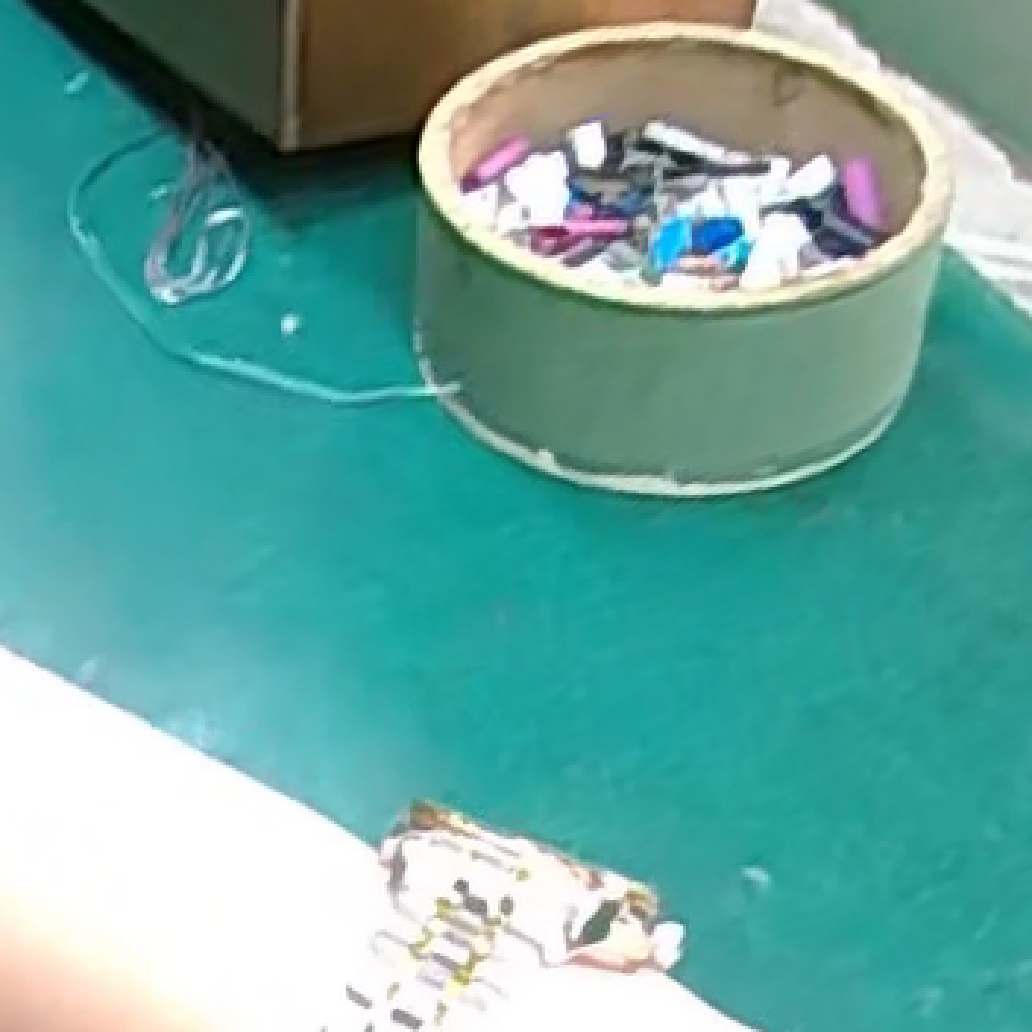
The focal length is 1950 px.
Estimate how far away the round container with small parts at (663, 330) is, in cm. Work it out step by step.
Edges: (413, 253), (943, 253)
Actual size ≈ 12.6 cm
Apparent size = 943 − 413 = 530 px
Depth = focal length × actual size ÷ apparent size = 1950 × 12.6 ÷ 530 = 46.4 cm
